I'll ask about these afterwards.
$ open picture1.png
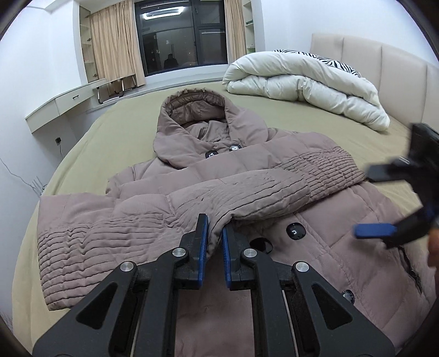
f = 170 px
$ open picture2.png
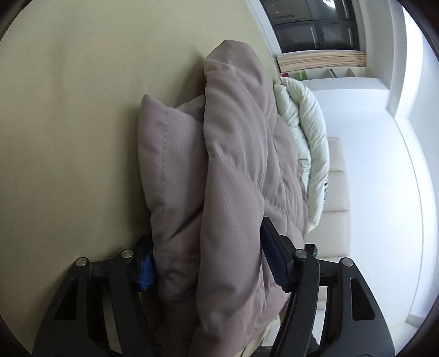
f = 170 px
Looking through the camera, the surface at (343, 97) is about 1.86 m away.
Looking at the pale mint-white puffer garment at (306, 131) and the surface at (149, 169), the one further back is the pale mint-white puffer garment at (306, 131).
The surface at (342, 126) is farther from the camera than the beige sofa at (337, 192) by 0.39 m.
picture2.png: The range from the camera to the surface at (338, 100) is 1.94 m.
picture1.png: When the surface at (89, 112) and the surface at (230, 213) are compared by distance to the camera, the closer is the surface at (230, 213).
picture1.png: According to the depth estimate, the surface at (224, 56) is 2.81 m from the camera.
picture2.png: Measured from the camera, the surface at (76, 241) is 0.07 m away.
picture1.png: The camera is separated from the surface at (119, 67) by 2.06 m.
